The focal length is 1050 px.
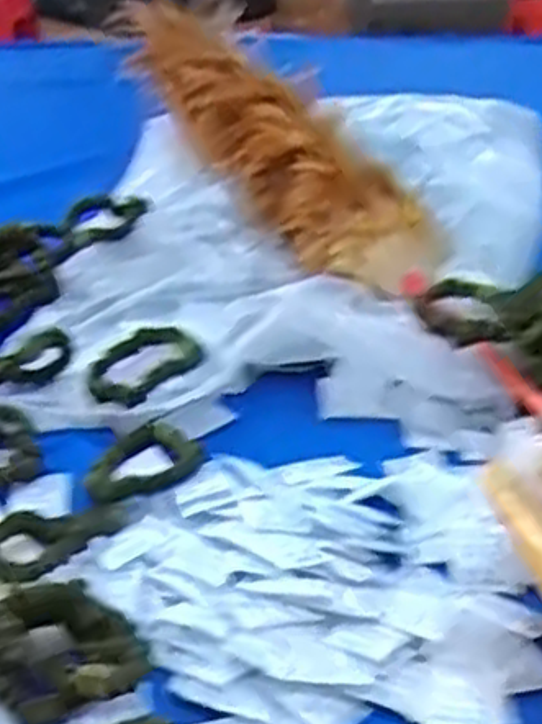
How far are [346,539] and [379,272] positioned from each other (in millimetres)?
269

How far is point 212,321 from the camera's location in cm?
77.6

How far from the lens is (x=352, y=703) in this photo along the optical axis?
0.453 metres

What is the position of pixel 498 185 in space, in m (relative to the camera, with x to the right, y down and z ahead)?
(0.195, -0.150, 0.947)

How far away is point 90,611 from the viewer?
454 millimetres

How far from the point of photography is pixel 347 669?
462mm

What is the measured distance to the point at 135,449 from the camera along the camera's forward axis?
630mm

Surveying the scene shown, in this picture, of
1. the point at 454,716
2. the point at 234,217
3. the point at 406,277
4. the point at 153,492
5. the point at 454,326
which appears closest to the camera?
the point at 454,716

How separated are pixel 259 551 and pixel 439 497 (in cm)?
12.1

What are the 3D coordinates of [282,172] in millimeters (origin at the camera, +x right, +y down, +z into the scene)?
(8, -144, 835)

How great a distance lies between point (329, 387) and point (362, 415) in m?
0.029

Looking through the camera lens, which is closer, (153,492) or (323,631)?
(323,631)

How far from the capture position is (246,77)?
36.12 inches

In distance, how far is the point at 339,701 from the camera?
1.486 feet

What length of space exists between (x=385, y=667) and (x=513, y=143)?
66.8 cm

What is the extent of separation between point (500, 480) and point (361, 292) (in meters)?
0.298

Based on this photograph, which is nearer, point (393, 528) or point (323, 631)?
point (323, 631)

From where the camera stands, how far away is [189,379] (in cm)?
65.0

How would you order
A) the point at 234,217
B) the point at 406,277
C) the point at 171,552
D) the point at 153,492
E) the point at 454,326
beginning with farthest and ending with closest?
the point at 234,217 > the point at 406,277 > the point at 454,326 > the point at 153,492 > the point at 171,552

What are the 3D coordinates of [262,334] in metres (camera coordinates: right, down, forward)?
(-0.005, -0.016, 0.651)

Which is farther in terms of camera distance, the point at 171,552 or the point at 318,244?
the point at 318,244

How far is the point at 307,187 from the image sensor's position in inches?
31.50

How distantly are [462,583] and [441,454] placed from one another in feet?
0.404
